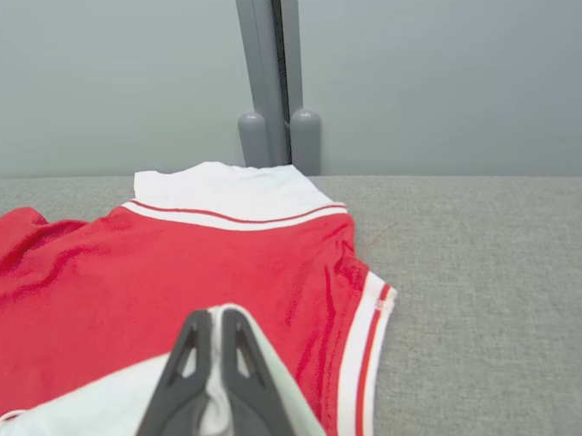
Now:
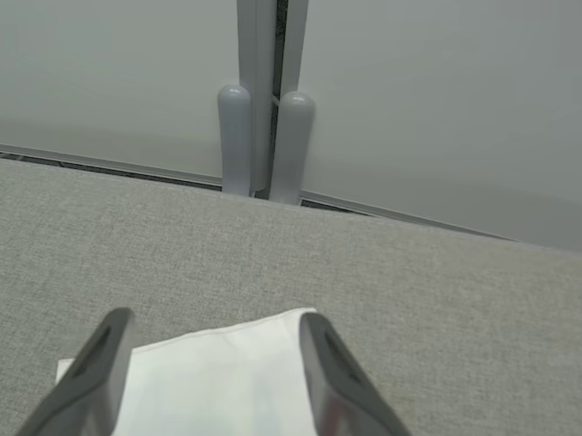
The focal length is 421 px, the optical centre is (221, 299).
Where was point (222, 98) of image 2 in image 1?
[242, 124]
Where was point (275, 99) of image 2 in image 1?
[286, 122]
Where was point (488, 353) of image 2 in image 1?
[458, 242]
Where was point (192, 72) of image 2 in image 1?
[215, 107]
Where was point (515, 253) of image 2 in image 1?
[482, 178]
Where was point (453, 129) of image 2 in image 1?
[445, 118]
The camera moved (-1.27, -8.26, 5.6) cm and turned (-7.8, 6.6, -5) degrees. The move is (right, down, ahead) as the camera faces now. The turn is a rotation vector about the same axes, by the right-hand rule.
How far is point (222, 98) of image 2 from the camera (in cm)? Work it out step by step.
In image 1: (242, 124)
Lens distortion: small
With the camera's turn undone = (242, 124) rotated by (7.8, -6.6, 5) degrees = (212, 53)
Parallax in y = 53 − 98 = -45 px
Pixels from centre = 53 − 299 = -246 px
Depth = (focal length × move down − pixels from centre × move ahead) / parallax = (421 × (-8.26) − (-246) × 5.6) / (-45) = (-3477.46 − (-1377.6)) / (-45) = -2099.86 / (-45) = 46.7 cm
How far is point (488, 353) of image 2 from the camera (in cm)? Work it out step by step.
In image 1: (458, 242)
Lens distortion: small
With the camera's turn undone = (458, 242) rotated by (7.8, -6.6, 5) degrees = (409, 206)
Parallax in y = 206 − 353 = -147 px
Pixels from centre = 206 − 299 = -93 px
Depth = (focal length × move down − pixels from centre × move ahead) / parallax = (421 × (-8.26) − (-93) × 5.6) / (-147) = (-3477.46 − (-520.8)) / (-147) = -2956.66 / (-147) = 20.1 cm
